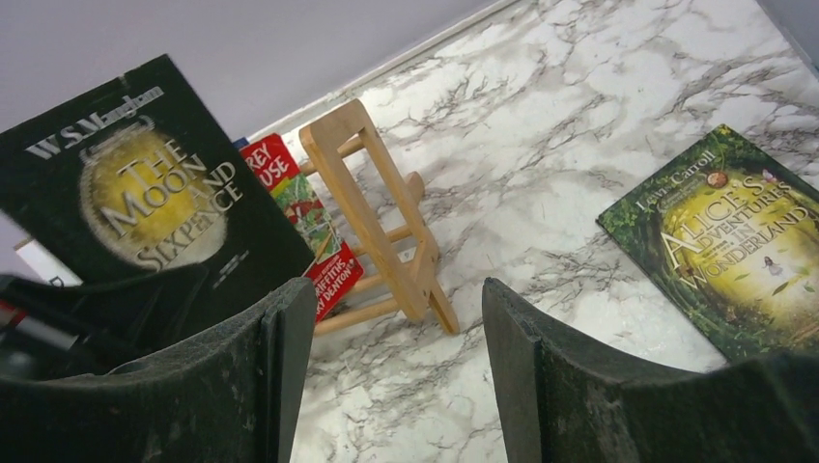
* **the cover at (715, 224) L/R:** right
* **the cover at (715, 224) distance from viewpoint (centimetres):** 39.0
